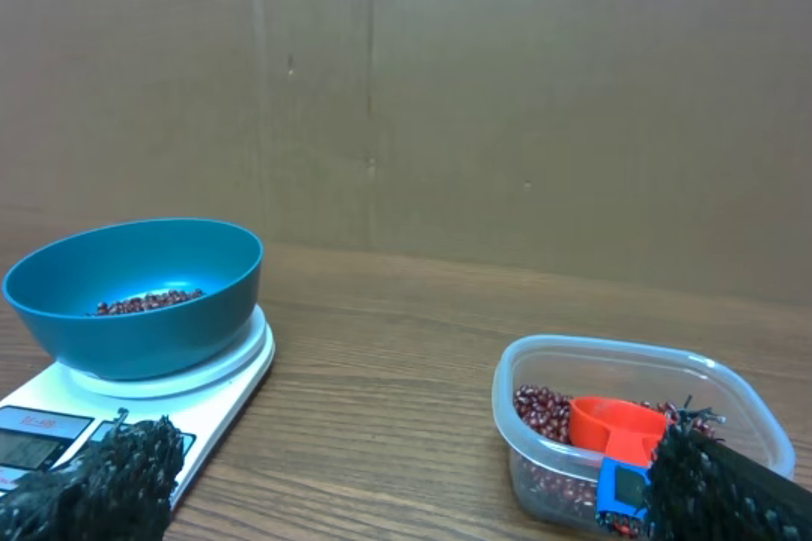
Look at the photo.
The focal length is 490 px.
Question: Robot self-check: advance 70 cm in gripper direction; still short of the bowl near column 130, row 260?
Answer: no

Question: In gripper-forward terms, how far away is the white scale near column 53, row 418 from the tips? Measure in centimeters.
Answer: around 17.5 cm

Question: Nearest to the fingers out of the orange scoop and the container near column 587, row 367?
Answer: the orange scoop

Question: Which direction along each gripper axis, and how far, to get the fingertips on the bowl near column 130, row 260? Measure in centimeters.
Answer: left 25.2 cm, down 9.6 cm and forward 30.8 cm

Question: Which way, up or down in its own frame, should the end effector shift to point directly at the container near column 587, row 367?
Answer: down

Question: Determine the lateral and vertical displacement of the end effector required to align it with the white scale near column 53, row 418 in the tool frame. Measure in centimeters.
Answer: left 24.4 cm and down 15.1 cm

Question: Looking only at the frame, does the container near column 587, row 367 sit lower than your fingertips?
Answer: no

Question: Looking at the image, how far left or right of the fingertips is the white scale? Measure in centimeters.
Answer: left 24.4 cm

